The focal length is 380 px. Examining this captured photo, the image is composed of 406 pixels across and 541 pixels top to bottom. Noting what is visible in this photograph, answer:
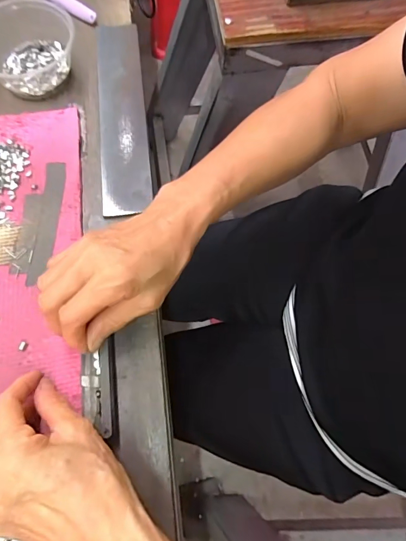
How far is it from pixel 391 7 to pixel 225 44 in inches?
9.35

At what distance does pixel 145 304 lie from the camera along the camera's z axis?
27.4 cm

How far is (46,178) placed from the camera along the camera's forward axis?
0.355 metres

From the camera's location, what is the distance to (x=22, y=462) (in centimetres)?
22.3

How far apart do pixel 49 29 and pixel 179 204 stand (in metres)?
0.282

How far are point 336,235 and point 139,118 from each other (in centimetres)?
26.1

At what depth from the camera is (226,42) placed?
1.598 ft

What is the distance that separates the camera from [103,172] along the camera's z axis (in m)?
0.370

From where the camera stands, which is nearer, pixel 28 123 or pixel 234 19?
pixel 28 123

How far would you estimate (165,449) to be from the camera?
1.017 ft

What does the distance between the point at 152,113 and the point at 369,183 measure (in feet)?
2.007

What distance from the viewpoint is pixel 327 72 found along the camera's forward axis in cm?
33.1

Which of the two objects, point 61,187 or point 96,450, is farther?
point 61,187

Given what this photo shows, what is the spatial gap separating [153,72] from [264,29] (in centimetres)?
91.5

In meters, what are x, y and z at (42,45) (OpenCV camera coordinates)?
(-0.180, -0.253, 0.395)

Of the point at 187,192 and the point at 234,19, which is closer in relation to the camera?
the point at 187,192

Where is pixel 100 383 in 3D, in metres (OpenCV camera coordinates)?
(-0.079, 0.086, 0.294)

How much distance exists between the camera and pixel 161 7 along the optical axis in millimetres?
1456

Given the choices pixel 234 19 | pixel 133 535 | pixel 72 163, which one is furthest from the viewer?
pixel 234 19

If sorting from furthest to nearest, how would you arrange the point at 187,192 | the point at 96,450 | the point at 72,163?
the point at 72,163 → the point at 187,192 → the point at 96,450

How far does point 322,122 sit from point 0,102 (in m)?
0.338

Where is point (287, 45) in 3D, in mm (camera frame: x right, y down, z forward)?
(116, -313, 509)

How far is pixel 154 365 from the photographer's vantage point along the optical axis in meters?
0.327
